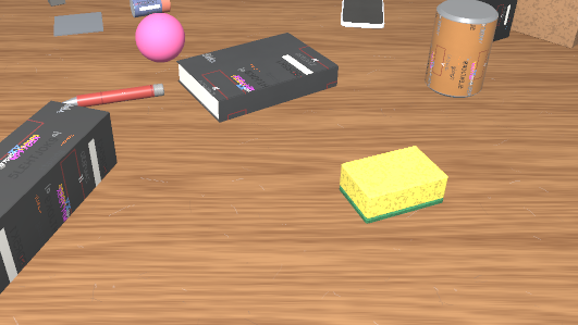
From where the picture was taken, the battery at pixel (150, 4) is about 97.3 cm away.
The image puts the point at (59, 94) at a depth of 78.1 cm.
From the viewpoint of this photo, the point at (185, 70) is 78.0 cm away.
